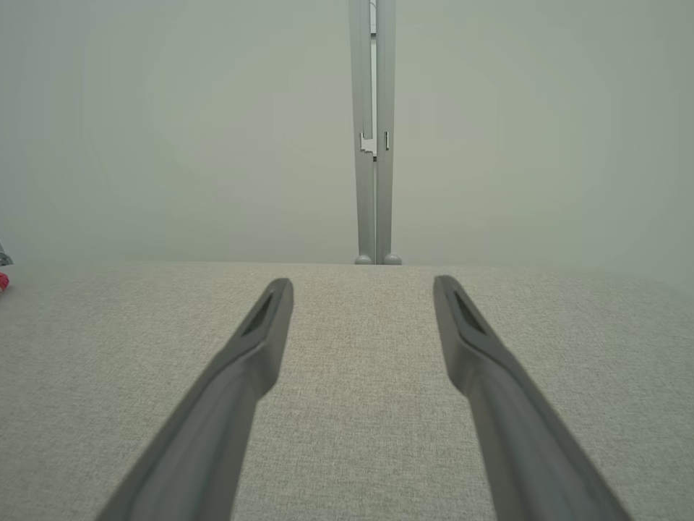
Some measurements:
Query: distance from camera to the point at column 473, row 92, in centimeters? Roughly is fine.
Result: ~65 cm
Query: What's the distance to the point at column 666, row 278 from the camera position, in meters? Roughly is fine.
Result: ~0.75 m
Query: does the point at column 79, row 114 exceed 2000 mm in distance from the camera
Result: no
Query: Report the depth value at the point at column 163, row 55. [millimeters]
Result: ~683 mm
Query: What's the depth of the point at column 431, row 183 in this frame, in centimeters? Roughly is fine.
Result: ~73 cm
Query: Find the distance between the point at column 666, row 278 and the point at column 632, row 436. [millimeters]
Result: ~713 mm
